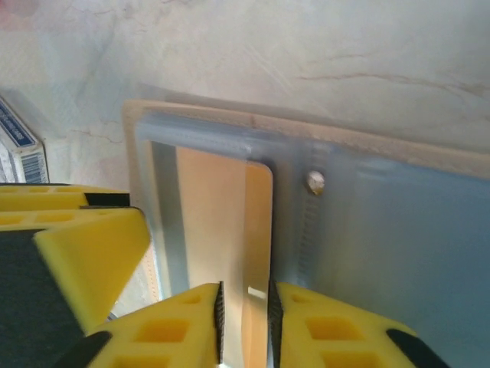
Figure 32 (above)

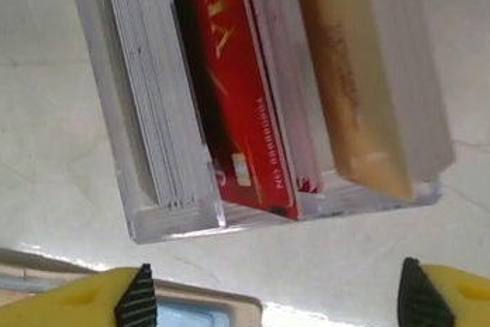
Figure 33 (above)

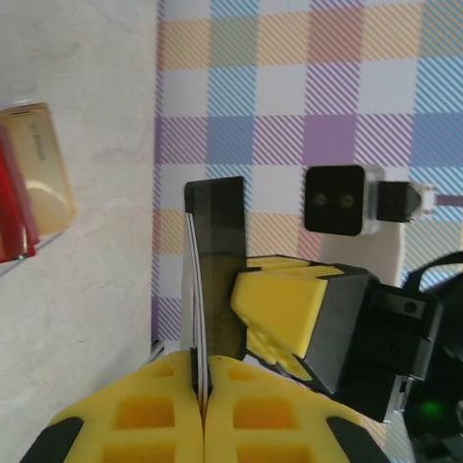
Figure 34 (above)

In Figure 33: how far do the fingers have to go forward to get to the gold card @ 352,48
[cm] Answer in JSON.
{"estimate_cm": 7.4}
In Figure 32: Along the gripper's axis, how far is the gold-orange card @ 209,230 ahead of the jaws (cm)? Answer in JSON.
{"estimate_cm": 1.8}
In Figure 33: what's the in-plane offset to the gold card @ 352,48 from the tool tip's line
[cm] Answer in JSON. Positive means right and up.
{"right_cm": 2.2, "up_cm": 1.4}
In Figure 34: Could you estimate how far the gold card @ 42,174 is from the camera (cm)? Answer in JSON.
{"estimate_cm": 26.1}
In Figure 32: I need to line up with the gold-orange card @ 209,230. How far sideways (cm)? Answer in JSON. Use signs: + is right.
{"right_cm": -1.2}
